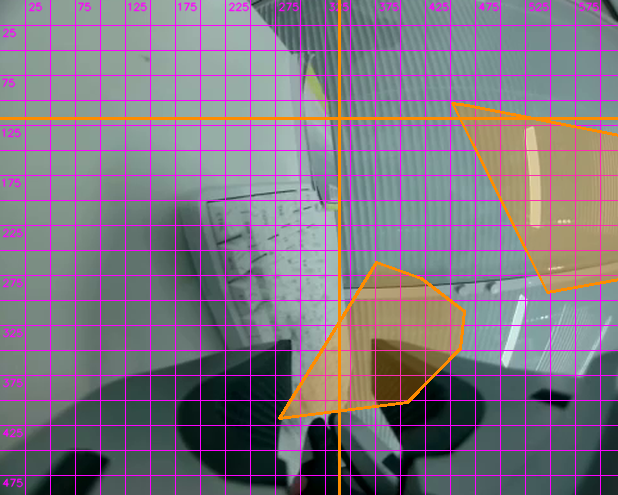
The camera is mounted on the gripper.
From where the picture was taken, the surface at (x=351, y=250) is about 507 millimeters away.
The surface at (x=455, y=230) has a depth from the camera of 397 millimeters.
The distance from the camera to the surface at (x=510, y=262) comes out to 355 millimeters.
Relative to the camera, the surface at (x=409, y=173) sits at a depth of 407 millimeters.
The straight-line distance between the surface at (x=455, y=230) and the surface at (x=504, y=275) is 206 millimeters.
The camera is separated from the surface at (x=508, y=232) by 344 millimeters.
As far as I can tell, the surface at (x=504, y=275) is 368 millimeters from the camera.
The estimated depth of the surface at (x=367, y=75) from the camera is 376 millimeters.
